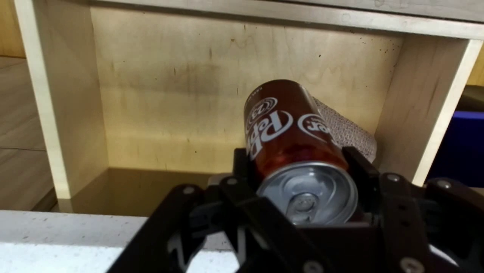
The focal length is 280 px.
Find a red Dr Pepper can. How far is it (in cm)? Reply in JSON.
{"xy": [298, 165], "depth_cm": 13.2}
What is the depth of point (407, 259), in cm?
7.3
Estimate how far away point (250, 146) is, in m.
0.162
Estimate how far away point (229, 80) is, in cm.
31.9
